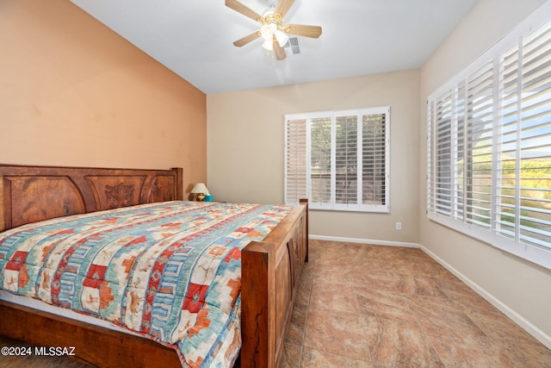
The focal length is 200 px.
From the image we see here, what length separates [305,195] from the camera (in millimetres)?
3645

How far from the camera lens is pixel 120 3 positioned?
2021mm

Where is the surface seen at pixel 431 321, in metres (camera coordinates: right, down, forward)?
(1.19, 1.05, 1.56)

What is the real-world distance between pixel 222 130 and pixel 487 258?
4.11 meters

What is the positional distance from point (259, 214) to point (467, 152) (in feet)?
7.23

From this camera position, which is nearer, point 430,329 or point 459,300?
point 430,329

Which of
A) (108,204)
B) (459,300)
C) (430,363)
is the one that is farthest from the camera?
(108,204)

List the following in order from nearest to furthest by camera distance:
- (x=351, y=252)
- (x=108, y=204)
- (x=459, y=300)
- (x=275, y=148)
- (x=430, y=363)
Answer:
1. (x=430, y=363)
2. (x=459, y=300)
3. (x=108, y=204)
4. (x=351, y=252)
5. (x=275, y=148)

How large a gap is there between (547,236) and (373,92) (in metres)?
2.71

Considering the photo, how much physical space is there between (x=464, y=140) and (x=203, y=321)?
9.08 feet

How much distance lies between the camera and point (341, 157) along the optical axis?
3.43 metres

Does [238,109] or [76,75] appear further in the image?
[238,109]

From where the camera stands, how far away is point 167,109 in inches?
125

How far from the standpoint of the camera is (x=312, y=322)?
155cm

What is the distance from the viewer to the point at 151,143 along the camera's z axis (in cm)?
291

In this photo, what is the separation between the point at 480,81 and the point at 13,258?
12.5 feet

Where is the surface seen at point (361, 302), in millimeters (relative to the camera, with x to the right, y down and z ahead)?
(757, 1042, 1800)

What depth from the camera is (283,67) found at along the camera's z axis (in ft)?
10.3

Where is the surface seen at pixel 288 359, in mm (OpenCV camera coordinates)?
(81, 1072, 1243)

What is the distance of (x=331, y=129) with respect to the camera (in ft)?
11.4

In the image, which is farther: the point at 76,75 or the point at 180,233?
the point at 76,75

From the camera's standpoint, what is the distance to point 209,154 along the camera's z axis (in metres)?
4.16

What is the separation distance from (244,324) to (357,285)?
163cm
